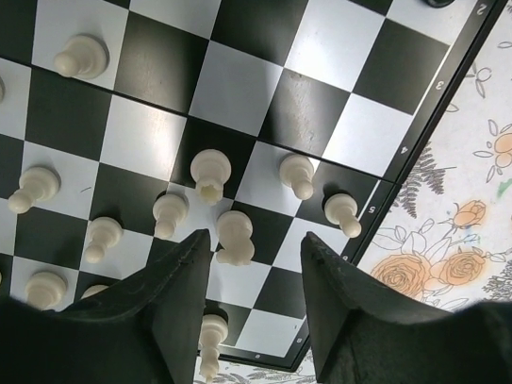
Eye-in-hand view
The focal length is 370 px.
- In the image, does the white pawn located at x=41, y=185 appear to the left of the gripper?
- Yes.
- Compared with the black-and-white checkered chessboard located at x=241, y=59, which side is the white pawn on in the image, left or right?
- Left.
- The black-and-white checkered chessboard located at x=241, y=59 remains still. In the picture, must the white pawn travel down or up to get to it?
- Up.
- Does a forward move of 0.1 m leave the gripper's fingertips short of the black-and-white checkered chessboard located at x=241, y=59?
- No.
